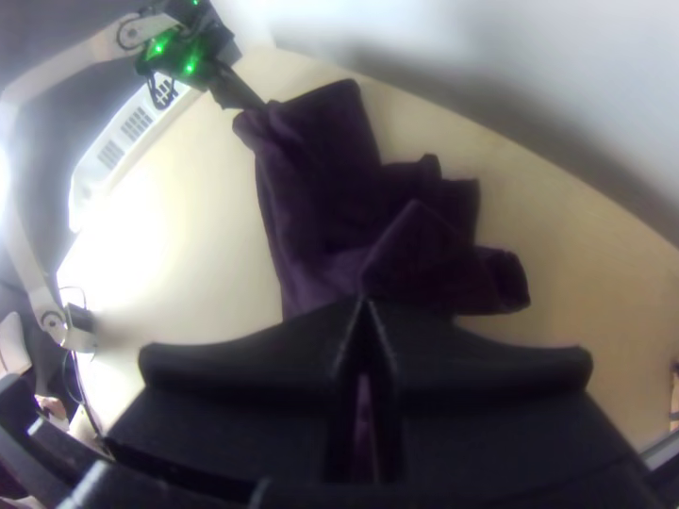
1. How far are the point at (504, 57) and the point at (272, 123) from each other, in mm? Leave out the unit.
409
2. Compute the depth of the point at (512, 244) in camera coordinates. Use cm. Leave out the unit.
30.6
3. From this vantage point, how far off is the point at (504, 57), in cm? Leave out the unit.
42.9
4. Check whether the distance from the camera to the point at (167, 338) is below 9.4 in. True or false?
False
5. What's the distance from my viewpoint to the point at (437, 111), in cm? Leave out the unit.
39.8
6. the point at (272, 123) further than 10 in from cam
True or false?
True
